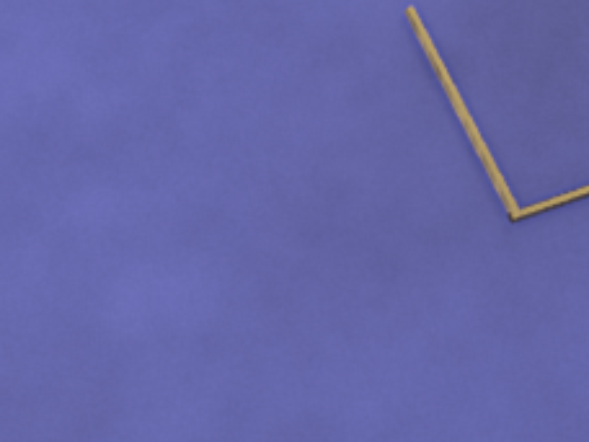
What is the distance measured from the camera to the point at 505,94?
24.3 cm

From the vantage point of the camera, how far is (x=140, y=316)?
0.214 meters

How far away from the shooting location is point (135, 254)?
0.721ft

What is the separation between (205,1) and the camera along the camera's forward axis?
0.820 ft

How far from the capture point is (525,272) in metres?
0.224

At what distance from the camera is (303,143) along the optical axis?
235 millimetres

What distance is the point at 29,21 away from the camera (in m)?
0.244

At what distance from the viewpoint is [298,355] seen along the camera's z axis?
213 millimetres

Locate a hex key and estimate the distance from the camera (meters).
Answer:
(481, 146), 0.234 meters
